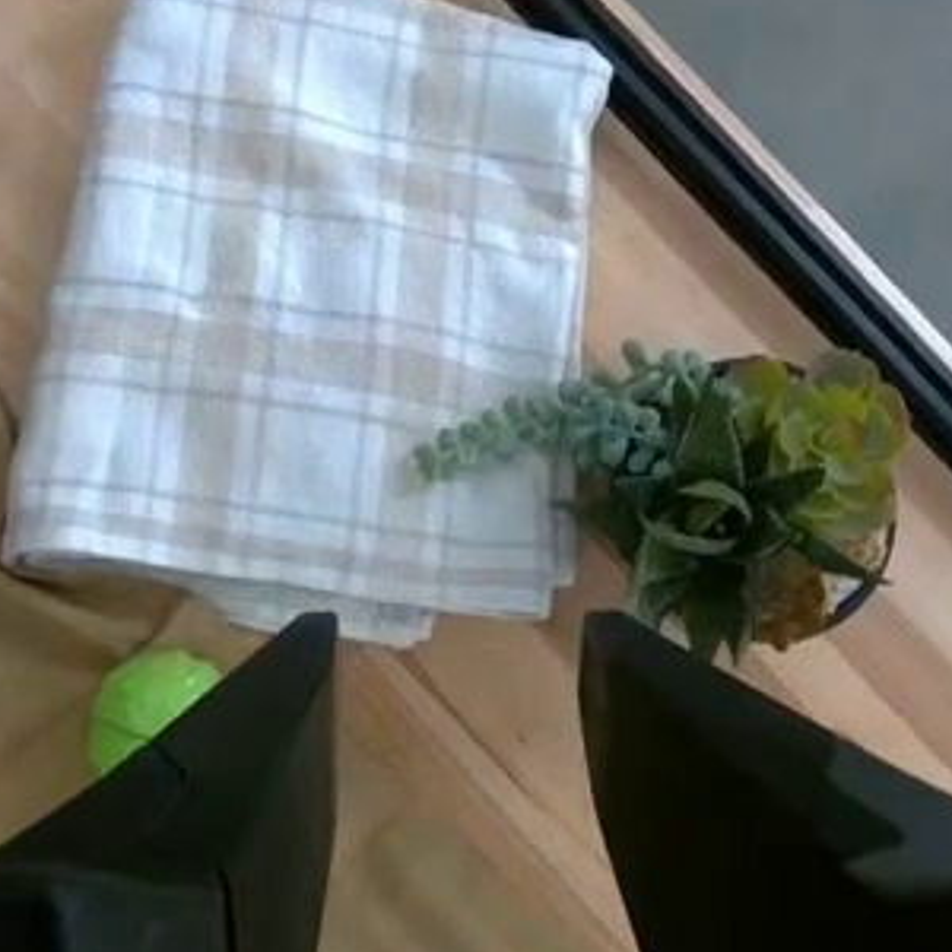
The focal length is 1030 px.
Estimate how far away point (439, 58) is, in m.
0.406
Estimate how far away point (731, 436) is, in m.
0.334
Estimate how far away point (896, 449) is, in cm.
35.3
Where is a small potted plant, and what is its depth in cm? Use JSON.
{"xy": [731, 455], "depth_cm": 32.8}
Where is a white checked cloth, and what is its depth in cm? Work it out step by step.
Location: (315, 296)
Edge pixels: (67, 246), (577, 366)
Size in the image = √((577 - 67)² + (366 - 246)²) = 524 px
True size ≈ 19.9 cm
Depth = focal length · true size / size in the image = 1030 · 19.9 / 524 = 39.1 cm
